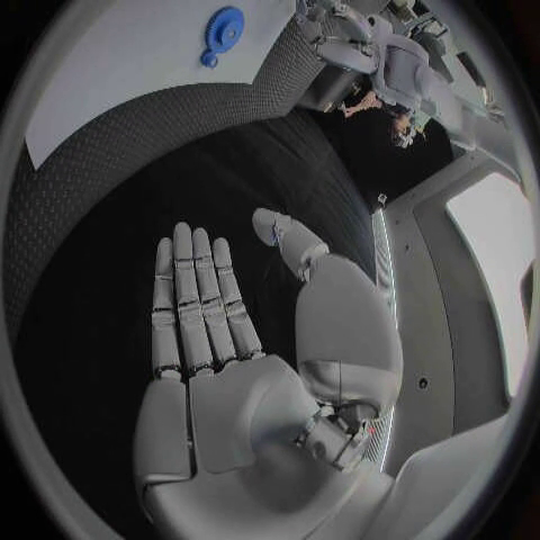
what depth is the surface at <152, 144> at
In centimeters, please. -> 18.1 cm
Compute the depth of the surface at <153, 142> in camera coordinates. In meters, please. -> 0.179 m
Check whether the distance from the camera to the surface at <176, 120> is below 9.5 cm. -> no
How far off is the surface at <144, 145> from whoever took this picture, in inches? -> 6.6 in
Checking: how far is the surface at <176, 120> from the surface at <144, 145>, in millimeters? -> 64 mm
